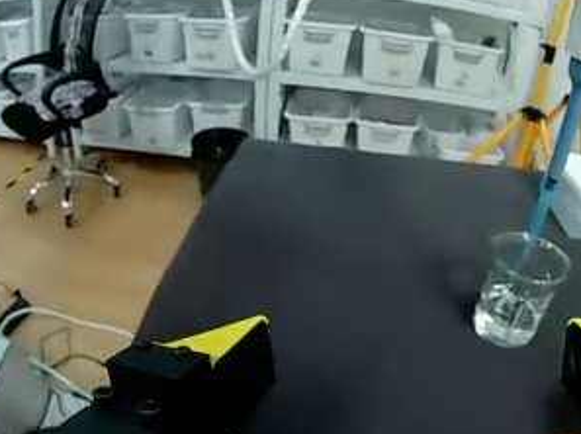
- How far away does the point at column 171, row 16 sit from the point where this was shot?
Options: 1642 millimetres | 2631 millimetres
- 1642 millimetres
- At what distance from the camera does the point at column 233, row 319 appear?
Options: 183 millimetres | 98 millimetres | 340 millimetres
- 340 millimetres
- Checking: how far is the point at column 450, row 163 from my camera right now?
Options: 403 millimetres | 846 millimetres | 1226 millimetres | 584 millimetres
- 584 millimetres
- Report the depth value at the point at column 415, row 268.
Options: 392 millimetres | 717 millimetres
- 392 millimetres
- Is the point at column 488, row 94 less than 3000 millimetres from the camera?
Options: No | Yes
- Yes
- does the point at column 75, row 221 exceed 850 millimetres in distance from the camera
Options: Yes | No
- Yes
